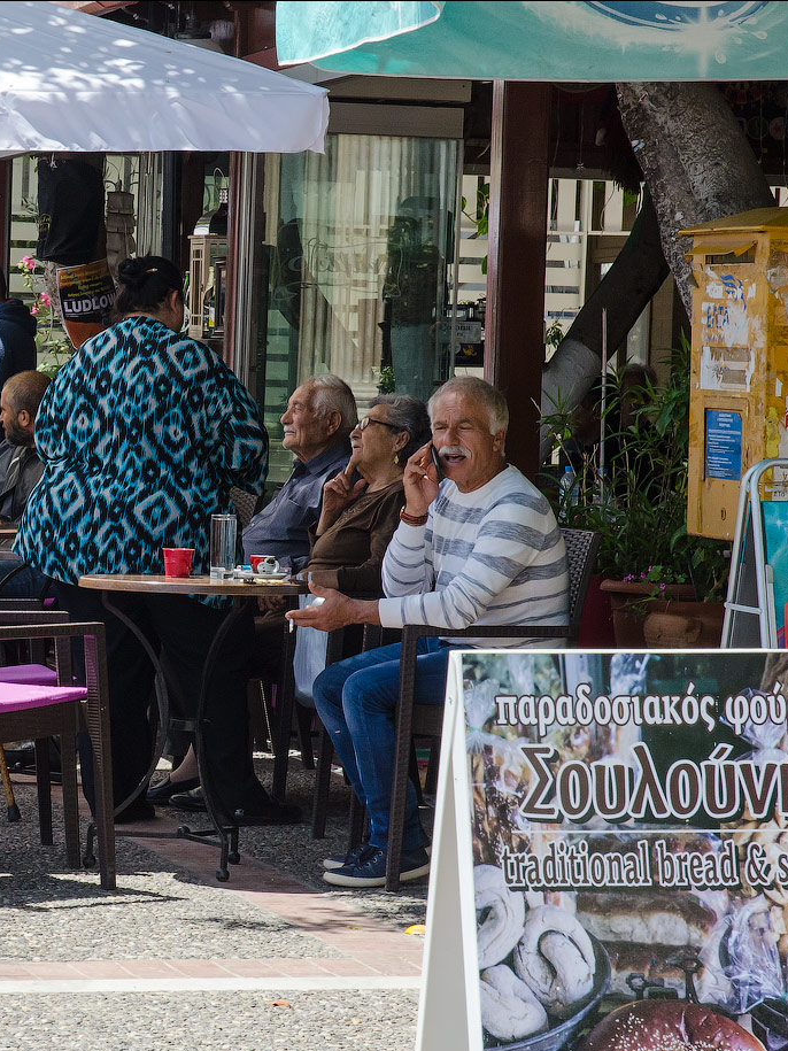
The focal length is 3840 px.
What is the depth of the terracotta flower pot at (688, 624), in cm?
1205.5
